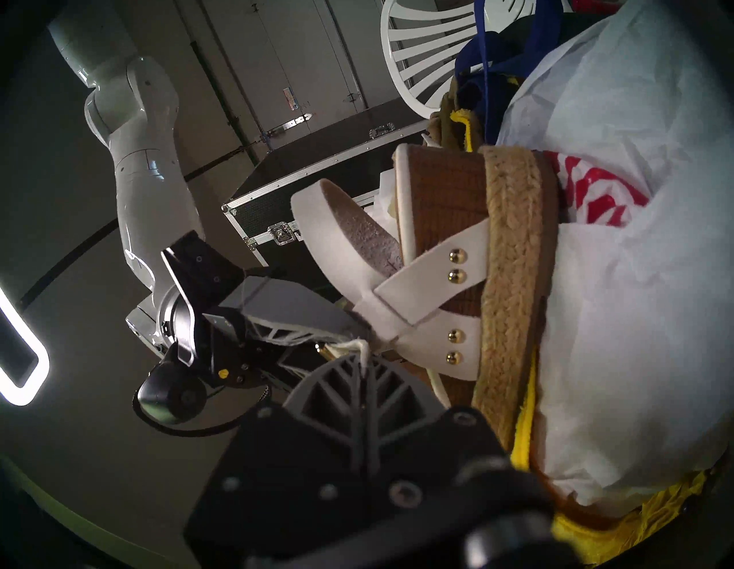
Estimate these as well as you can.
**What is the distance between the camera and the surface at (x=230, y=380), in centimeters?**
17.1 cm

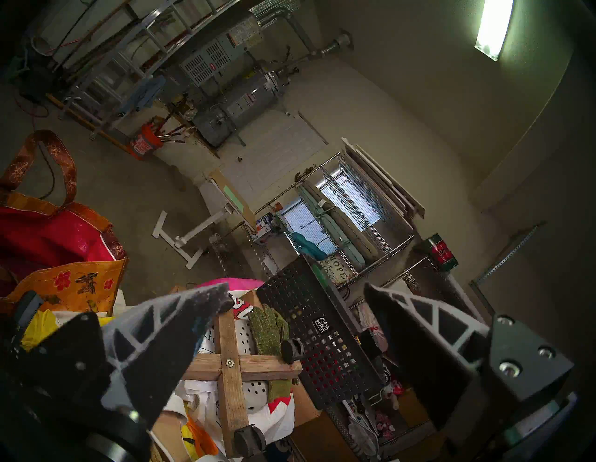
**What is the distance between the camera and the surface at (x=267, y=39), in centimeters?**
294.9 cm

